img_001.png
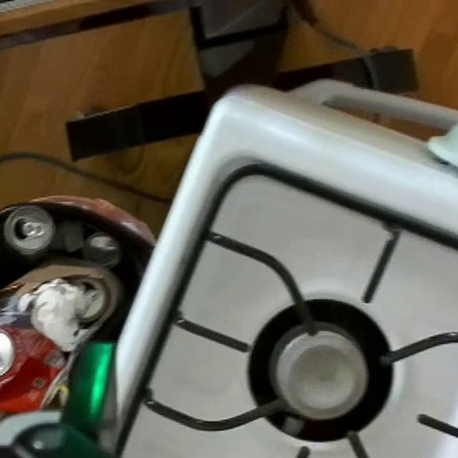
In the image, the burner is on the right.
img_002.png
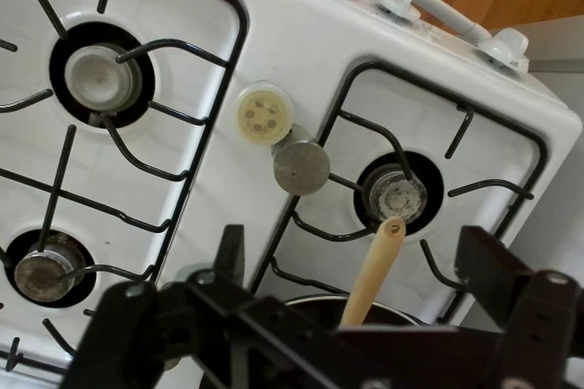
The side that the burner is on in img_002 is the left.
